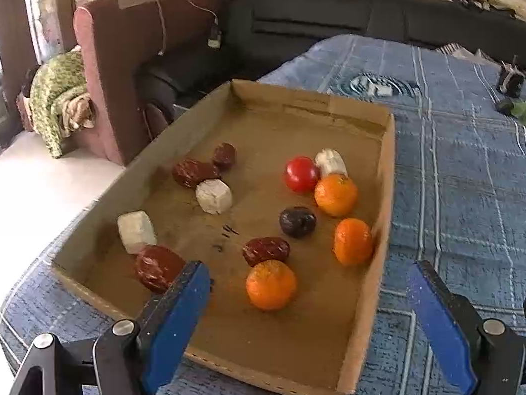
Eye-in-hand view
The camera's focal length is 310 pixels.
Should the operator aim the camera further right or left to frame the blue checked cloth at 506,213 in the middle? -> right
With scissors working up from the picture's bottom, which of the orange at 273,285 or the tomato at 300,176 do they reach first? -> the orange
